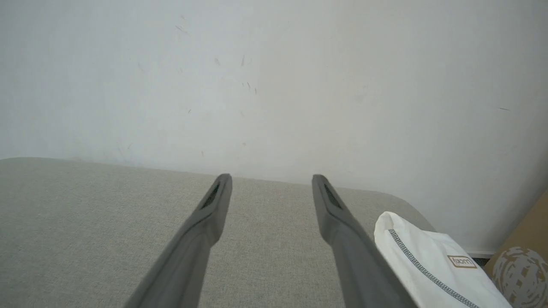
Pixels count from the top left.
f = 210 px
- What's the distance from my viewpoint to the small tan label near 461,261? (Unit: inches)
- 11.5 in.
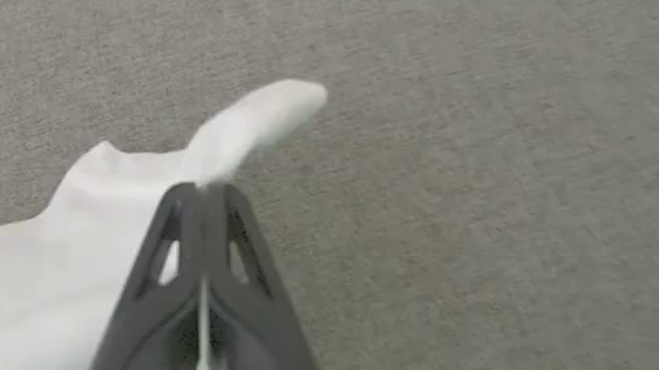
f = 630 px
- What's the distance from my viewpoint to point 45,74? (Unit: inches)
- 8.1 in.
